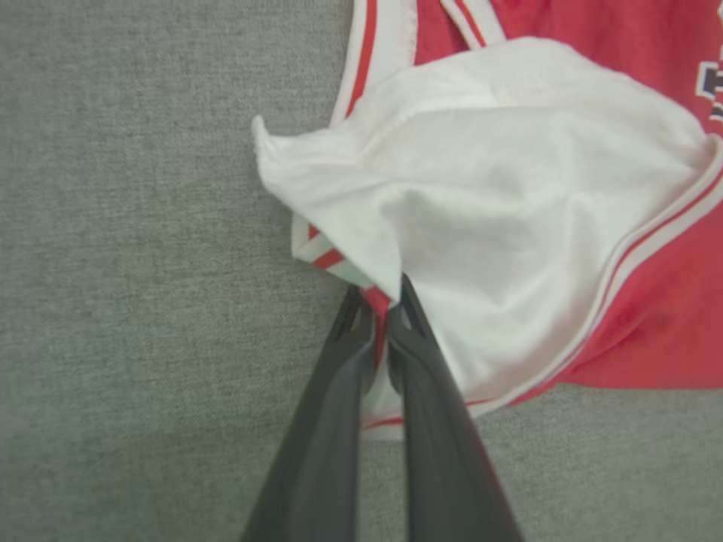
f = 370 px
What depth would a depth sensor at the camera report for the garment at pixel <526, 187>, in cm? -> 10.0
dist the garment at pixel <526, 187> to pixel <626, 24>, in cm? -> 9.0
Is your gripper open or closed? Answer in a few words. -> Nearly closed, pinching something
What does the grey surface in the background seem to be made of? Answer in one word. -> Fabric
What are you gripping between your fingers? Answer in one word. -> Clothing
